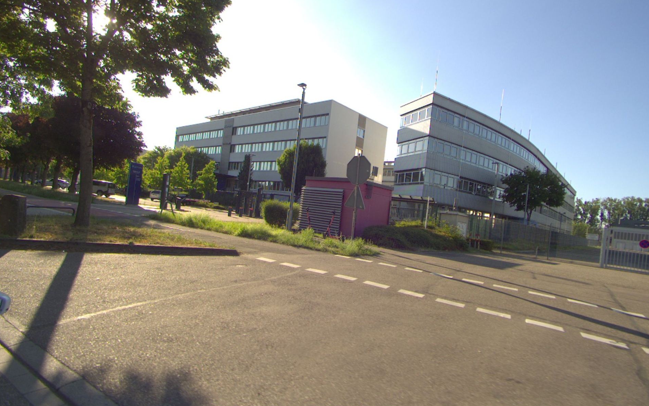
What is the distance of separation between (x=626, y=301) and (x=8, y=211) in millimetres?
13817

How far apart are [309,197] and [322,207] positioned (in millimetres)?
1145

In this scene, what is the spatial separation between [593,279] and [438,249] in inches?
239

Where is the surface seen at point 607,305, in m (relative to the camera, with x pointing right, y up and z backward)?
(5.81, -2.02, -6.81)

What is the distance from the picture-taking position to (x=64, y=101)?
27.3 meters

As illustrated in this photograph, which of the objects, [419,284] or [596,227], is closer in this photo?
[419,284]

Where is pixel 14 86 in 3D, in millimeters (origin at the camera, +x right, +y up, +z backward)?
(-16226, 5848, -17956)

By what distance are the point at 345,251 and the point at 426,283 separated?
3369mm

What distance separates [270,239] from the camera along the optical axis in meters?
11.3

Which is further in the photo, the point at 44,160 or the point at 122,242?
the point at 44,160

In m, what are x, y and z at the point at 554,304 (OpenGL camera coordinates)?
(4.42, -1.88, -6.39)

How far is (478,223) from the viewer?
83.5 ft

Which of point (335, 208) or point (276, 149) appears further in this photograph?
point (276, 149)

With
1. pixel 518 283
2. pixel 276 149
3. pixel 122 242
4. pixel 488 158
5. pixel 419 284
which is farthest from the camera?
pixel 276 149

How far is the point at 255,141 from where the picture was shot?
67699 mm

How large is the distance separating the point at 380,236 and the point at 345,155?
44.5 metres

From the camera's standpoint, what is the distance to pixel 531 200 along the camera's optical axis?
42.7 meters

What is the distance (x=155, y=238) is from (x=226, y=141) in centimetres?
6956

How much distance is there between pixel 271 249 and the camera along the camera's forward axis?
31.7 ft

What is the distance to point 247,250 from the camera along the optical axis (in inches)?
361

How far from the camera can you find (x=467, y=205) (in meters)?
43.1

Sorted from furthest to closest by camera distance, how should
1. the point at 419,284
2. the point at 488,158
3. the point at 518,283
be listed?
the point at 488,158, the point at 518,283, the point at 419,284

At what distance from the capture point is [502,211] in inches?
1924
